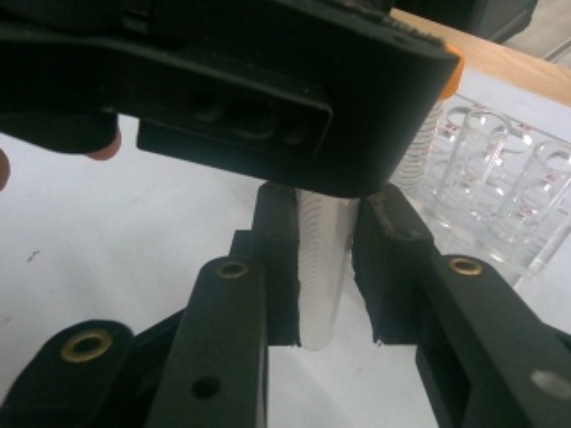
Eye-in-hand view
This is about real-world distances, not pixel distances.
A straight line from the spot at pixel [504, 95] to the spot at pixel [100, 400] would be 36 centimeters long.
In camera coordinates, the spot at pixel [29, 339] has a depth of 20 centimeters.
The segment joining the spot at pixel [355, 323] and the spot at pixel [446, 377] has a length of 13 centimeters.
When the spot at pixel [411, 173] and the spot at pixel [100, 400] are compared by camera distance, the farther is the spot at pixel [411, 173].
Measured from the camera, the spot at pixel [446, 377] is 7 centimeters away.
Measured from the camera, the spot at pixel [504, 95] sits behind the spot at pixel [459, 282] by 25 centimeters.
From the spot at pixel [29, 339] to the spot at pixel [411, 173] it is 20 centimeters.
In this image, the depth of the spot at pixel [355, 323] is roughly 20 centimeters.
